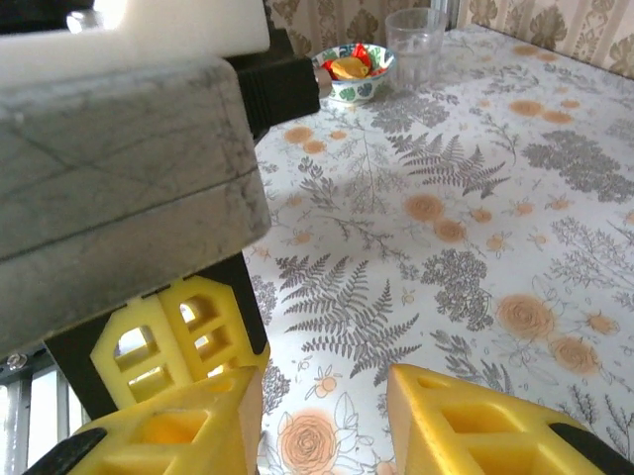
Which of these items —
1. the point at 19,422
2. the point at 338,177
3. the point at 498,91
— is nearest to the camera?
the point at 19,422

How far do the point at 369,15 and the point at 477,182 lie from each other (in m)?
0.46

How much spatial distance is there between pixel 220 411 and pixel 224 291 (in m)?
0.04

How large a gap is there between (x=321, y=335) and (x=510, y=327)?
151 millimetres

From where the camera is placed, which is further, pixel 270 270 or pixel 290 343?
pixel 270 270

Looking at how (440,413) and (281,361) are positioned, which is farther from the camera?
(281,361)

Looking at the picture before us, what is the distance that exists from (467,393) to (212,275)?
7.0 cm

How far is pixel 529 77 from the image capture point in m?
0.56

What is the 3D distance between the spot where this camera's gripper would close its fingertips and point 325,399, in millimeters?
209

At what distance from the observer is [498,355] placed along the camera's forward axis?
11.39 inches

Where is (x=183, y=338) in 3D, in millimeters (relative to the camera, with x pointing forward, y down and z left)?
(105, 28, 37)

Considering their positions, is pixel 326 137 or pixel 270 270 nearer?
pixel 270 270

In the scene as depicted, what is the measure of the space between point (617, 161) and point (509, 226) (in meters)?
0.16

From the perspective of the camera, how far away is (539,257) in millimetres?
345

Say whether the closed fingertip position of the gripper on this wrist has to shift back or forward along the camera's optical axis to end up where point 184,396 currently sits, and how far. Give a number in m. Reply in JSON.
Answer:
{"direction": "back", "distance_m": 0.018}

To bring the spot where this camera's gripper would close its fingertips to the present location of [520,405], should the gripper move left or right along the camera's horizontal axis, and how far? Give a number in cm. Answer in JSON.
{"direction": "right", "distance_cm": 3.5}

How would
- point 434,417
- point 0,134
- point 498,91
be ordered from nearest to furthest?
1. point 0,134
2. point 434,417
3. point 498,91

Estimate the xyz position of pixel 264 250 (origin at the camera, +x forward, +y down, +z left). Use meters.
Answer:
(0.393, 0.014, 0.057)

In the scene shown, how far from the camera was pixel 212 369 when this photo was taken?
112mm

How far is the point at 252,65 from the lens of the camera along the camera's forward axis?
54mm

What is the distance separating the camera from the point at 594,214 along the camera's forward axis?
0.37 metres

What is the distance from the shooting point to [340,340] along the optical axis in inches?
12.40

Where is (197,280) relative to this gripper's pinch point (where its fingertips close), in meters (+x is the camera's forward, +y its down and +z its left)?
(0.012, -0.024, 0.034)

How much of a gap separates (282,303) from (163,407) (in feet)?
0.91

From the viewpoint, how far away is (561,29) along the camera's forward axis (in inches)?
23.29

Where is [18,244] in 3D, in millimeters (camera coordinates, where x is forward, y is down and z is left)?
(35, 1, 28)

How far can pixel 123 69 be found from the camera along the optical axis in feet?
0.13
